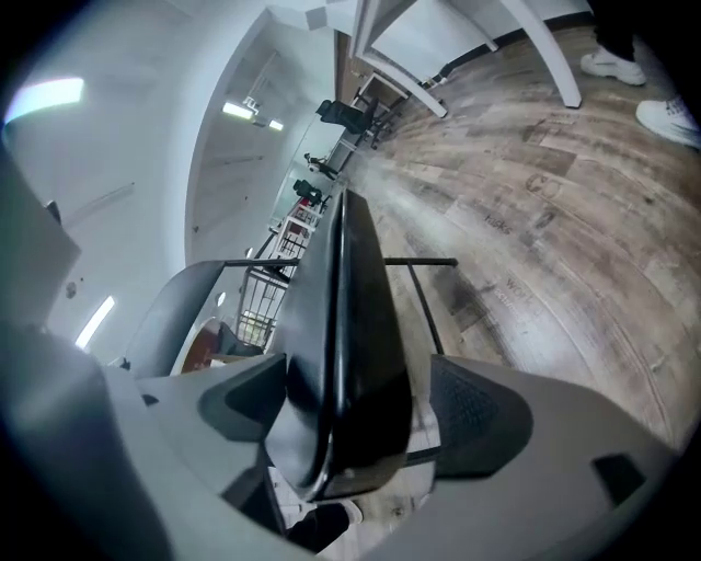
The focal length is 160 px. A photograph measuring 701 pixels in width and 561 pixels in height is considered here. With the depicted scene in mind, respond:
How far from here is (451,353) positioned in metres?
0.399

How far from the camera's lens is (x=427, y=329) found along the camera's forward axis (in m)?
0.507
